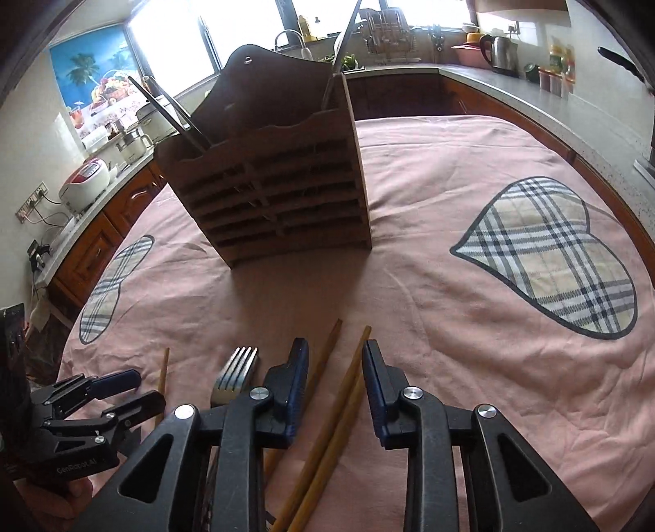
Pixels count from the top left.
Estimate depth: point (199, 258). 25.4 cm
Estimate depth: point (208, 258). 24.9 cm
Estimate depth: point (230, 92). 15.2 cm
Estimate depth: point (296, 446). 12.1 cm
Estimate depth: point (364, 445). 11.4 cm
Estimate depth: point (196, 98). 136.4 cm
